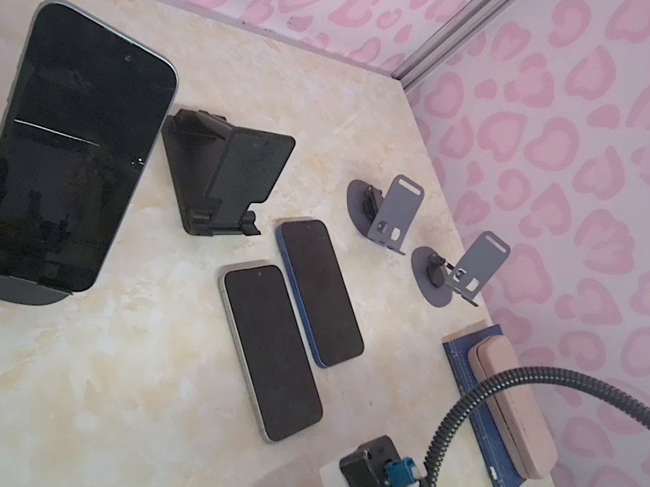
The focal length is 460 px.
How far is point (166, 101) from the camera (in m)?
0.246
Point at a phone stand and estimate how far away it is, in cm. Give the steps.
Pixel: (227, 162)
Opposite edges: (200, 235), (232, 125)
Size in the image = sqrt((232 - 200)^2 + (235 - 125)^2) = 115 px
True size ≈ 10.0 cm
Depth = focal length * true size / size in the image = 460 * 10.0 / 115 = 40.0 cm
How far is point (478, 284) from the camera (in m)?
0.594
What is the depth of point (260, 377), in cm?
39.7
